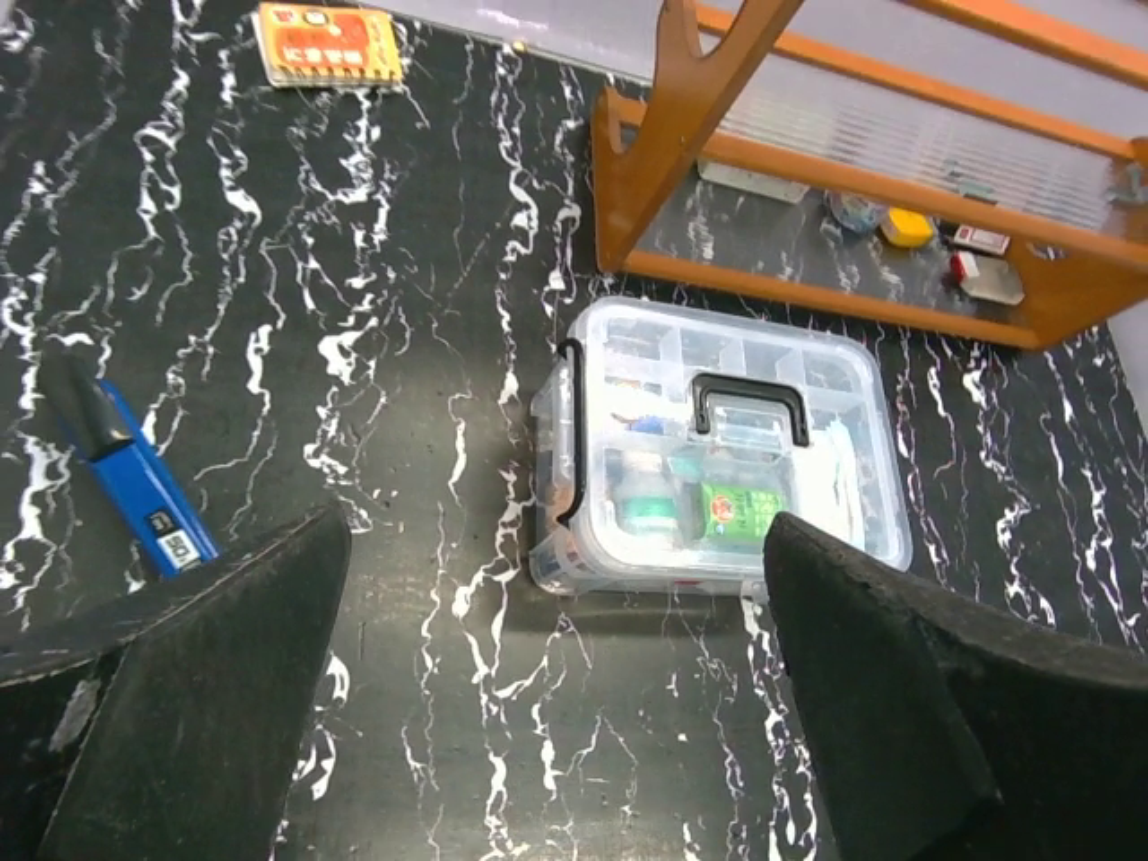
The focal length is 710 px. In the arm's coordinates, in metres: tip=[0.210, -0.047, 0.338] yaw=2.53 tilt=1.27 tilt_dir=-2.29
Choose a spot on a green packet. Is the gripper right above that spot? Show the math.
Green packet: pixel (739, 515)
Where the gripper would land: (381, 649)
Error right in the image ≈ 0.181 m
Error up in the image ≈ 0.071 m
Image right, in the arm's axes = (cos(yaw), sin(yaw)) = (cos(2.53), sin(2.53)) = (-0.819, 0.574)
Image up, in the arm's axes = (-sin(yaw), cos(yaw)) = (-0.574, -0.819)
Move = error right × image right + error up × image up = 0.181 × (-0.819, 0.574) + 0.071 × (-0.574, -0.819) = (-0.189, 0.046) m
Target = tip + move = (0.210, -0.047) + (-0.189, 0.046) = (0.021, -0.001) m
Length of the move = √((-0.189)² + 0.046²) = 0.195 m
Lined up (within 0.02 m)? 0.195 ≥ 0.02, so no
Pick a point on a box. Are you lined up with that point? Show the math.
Box: pixel (687, 426)
Where the gripper would land: (381, 649)
Error right in the image ≈ 0.148 m
Error up in the image ≈ 0.121 m
Image right, in the arm's axes = (cos(yaw), sin(yaw)) = (cos(2.53), sin(2.53)) = (-0.819, 0.574)
Image up, in the arm's axes = (-sin(yaw), cos(yaw)) = (-0.574, -0.819)
Move = error right × image right + error up × image up = 0.148 × (-0.819, 0.574) + 0.121 × (-0.574, -0.819) = (-0.191, -0.014) m
Target = tip + move = (0.210, -0.047) + (-0.191, -0.014) = (0.019, -0.061) m
Length of the move = √((-0.191)² + (-0.014)²) = 0.192 m
Lined up (within 0.02 m)? 0.192 ≥ 0.02, so no
